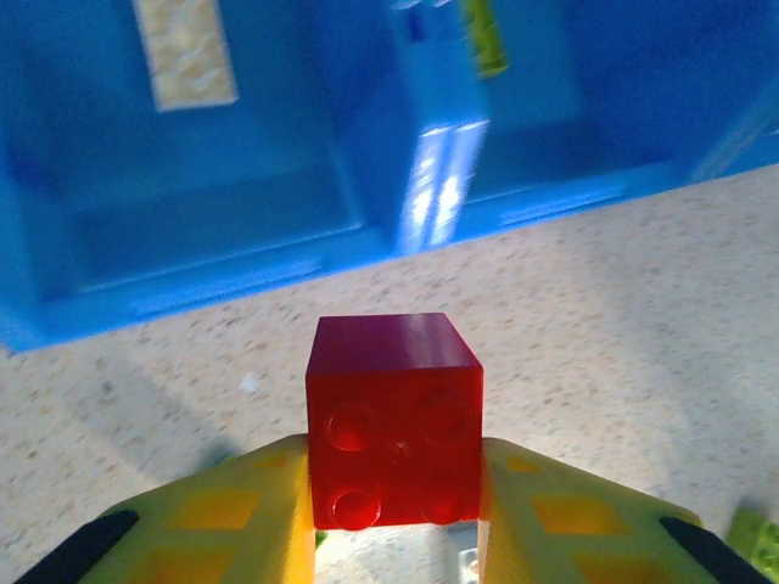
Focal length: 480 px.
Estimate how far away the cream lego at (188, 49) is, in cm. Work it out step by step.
Real size ≈ 3.3 cm
Edges: (147, 59), (224, 42)
Apparent size = √((224 - 147)² + (59 - 42)²) = 79 px
Depth = focal length · real size / apparent size = 480 · 3.3 / 79 = 20.1 cm
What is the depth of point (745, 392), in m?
0.32
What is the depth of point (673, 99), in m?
0.22
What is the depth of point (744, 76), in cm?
19.3
